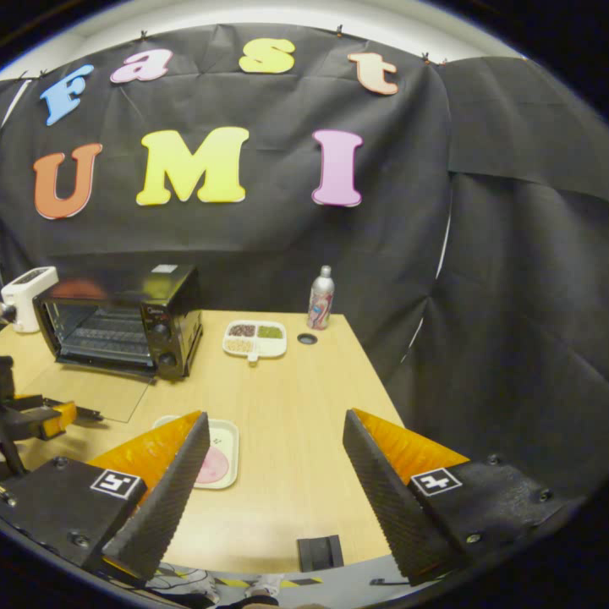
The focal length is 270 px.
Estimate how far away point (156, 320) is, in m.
0.460
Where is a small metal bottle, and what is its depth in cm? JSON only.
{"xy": [320, 301], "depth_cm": 72.0}
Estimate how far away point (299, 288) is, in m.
0.889
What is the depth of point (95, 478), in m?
0.061
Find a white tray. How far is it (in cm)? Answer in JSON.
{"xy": [267, 348], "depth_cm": 64.0}
